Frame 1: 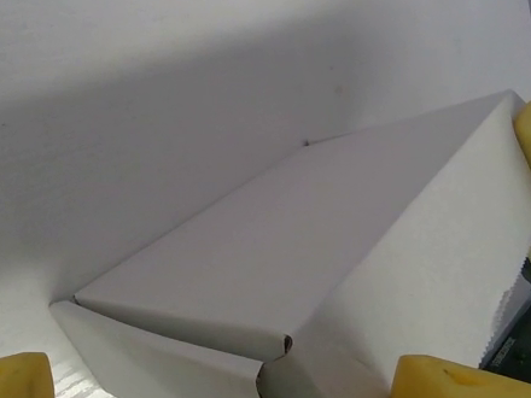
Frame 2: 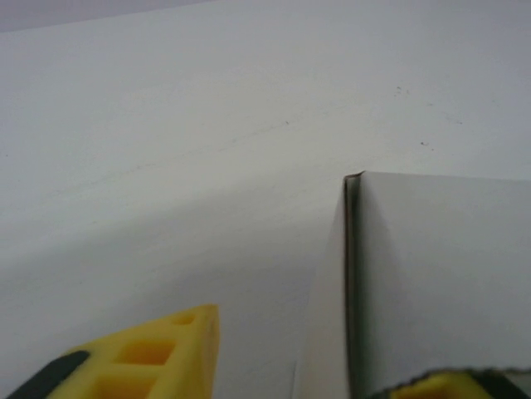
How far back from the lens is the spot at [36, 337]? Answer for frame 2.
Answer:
About 14 cm.
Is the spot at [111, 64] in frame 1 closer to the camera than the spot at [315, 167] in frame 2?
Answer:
Yep.
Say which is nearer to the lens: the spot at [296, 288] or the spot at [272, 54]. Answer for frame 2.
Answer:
The spot at [296, 288].
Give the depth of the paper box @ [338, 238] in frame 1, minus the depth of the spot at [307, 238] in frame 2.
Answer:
-6 cm.
